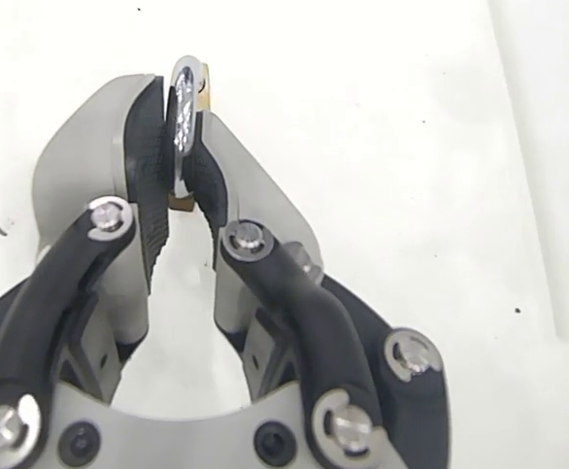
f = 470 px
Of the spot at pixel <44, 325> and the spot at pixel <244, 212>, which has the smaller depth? The spot at pixel <44, 325>
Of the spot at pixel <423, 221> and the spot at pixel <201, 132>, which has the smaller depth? The spot at pixel <201, 132>
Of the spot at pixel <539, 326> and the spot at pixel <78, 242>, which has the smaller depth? The spot at pixel <78, 242>
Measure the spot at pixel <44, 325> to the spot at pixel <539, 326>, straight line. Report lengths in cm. ~20.2 centimetres
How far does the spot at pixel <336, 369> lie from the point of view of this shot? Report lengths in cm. ~7.5 centimetres
